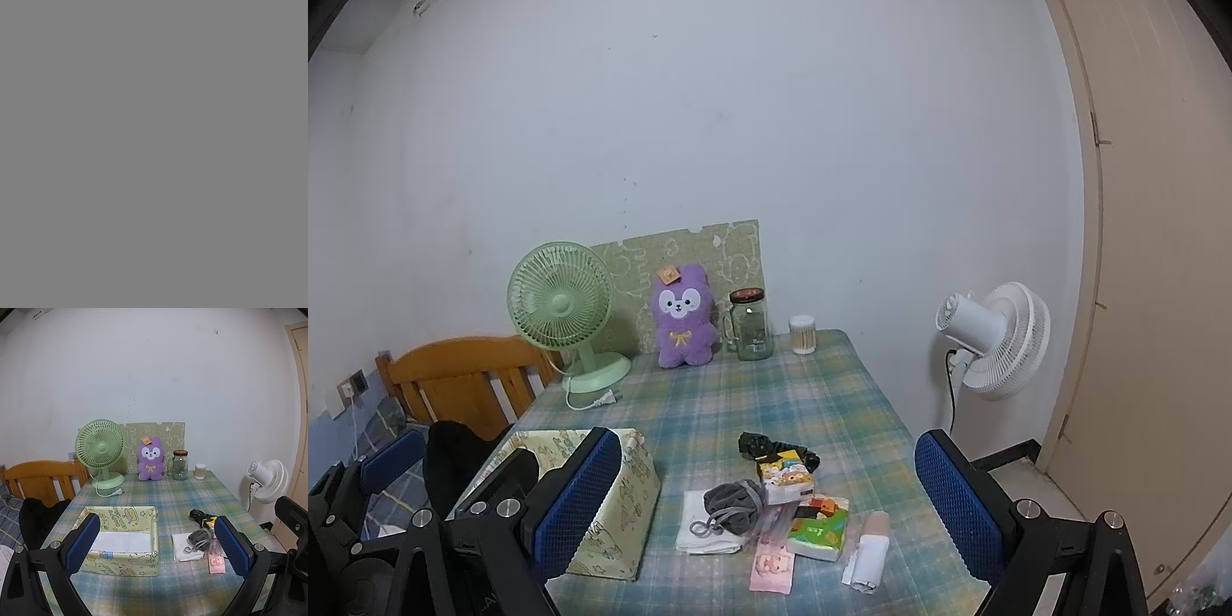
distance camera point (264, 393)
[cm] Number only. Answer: 69.6
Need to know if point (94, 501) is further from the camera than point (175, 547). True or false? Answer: True
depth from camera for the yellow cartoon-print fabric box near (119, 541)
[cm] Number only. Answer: 34.8
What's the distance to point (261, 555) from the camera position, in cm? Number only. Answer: 5.0
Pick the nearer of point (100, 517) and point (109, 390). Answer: point (100, 517)
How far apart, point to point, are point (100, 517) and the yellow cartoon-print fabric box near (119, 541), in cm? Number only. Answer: 8.5
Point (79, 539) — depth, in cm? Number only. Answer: 7.2
